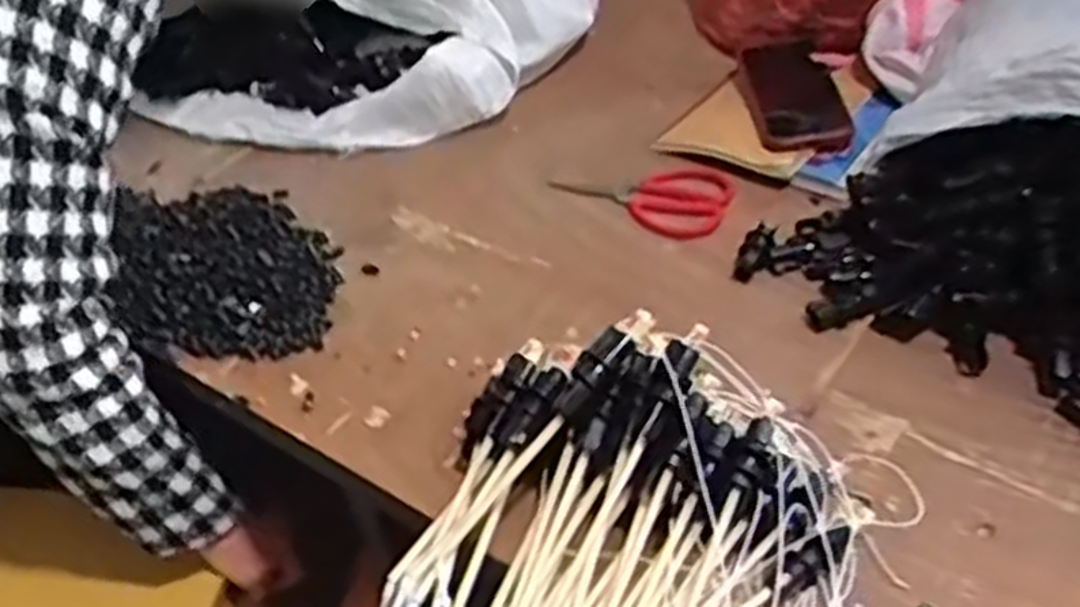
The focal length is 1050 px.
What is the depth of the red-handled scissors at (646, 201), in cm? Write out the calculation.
Edges: (557, 189), (723, 173)
Physical span across the view ≈ 14.7 cm
Span in the image = √((723 − 557)² + (189 − 173)²) = 167 px
Distance from the camera = focal length × physical span / span in the image = 1050 × 14.7 / 167 = 92.4 cm
